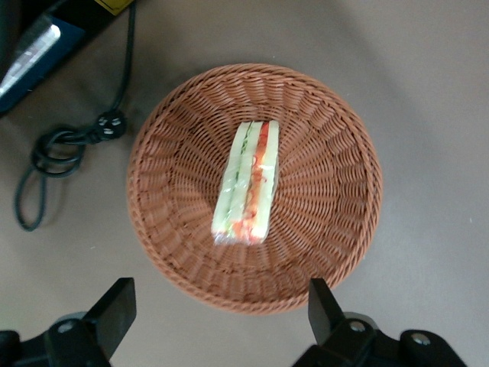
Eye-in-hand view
Question: Sweeping sideways from the photo's centre, which direction gets you to the basket @ x=321, y=144 before you hit the edge, left or right?
A) left
B) right
Answer: B)

Question: I want a half-size crop that includes the part of the basket @ x=321, y=144. Which half do I discard, right or left?
A) left
B) right
Answer: A)

